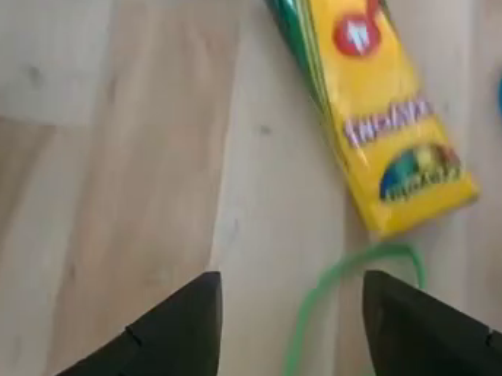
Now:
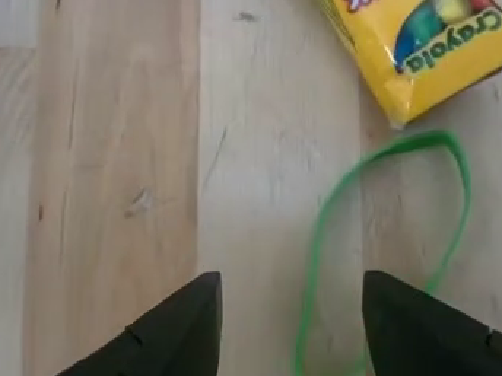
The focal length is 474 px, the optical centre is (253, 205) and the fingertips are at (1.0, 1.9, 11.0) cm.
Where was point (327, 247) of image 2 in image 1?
[309, 329]
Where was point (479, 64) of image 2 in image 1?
[441, 204]
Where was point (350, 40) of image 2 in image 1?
[346, 166]
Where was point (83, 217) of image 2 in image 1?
[109, 282]
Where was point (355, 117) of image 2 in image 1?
[340, 224]
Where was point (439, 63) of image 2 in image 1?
[413, 198]
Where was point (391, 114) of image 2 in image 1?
[371, 229]
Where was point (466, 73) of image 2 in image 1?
[431, 209]
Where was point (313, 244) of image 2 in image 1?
[298, 324]
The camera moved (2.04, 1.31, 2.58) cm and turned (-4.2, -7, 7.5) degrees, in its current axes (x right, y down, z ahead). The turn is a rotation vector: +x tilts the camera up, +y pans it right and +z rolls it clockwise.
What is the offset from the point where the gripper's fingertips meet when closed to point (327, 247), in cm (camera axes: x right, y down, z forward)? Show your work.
Match in image 1: (309, 329)
Lens distortion: small
Corrected for the turn = (309, 329) rotated by (4.2, 7, -7.5) degrees = (381, 283)
Disparity in x = 381 - 327 = 54 px
Pixels from centre = 381 - 253 = 128 px
Depth = (focal length × move right - pixels from centre × move ahead) / disparity = (474 × 2.04 - 128 × 2.58) / 54 = (966.96 - 330.24) / 54 = 636.72 / 54 = 11.8 cm
Right of the camera = (x - centre x) × depth / focal length = (327 - 253) × 11.8 / 474 = 1.8 cm
Down from the camera = (y - centre y) × depth / focal length = (247 - 205) × 11.8 / 474 = 1.0 cm
Offset = (right, down, depth) - fingertips = (1.8, 1.0, 11.8) - (1.0, 1.9, 11.0) = (0.8, -0.9, 0.8) cm
Between the fingers? maybe
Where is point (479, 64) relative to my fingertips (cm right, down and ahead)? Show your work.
Match in image 1: (441, 204)
Lens distortion: small
Corrected for the turn = (441, 204) rotated by (4.2, 7, -7.5) degrees = (509, 138)
Disparity in y = 138 - 64 = 74 px
Pixels from centre = 138 - 205 = -67 px
Depth = (focal length × move down - pixels from centre × move ahead) / disparity = (474 × 1.31 - (-67) × 2.58) / 74 = (620.94 - (-172.86)) / 74 = 793.8 / 74 = 10.7 cm
Right of the camera = (x - centre x) × depth / focal length = (479 - 253) × 10.7 / 474 = 5.1 cm
Down from the camera = (y - centre y) × depth / focal length = (64 - 205) × 10.7 / 474 = -3.2 cm
Offset = (right, down, depth) - fingertips = (5.1, -3.2, 10.7) - (1.0, 1.9, 11.0) = (4.1, -5.1, -0.3) cm
Between the fingers? no
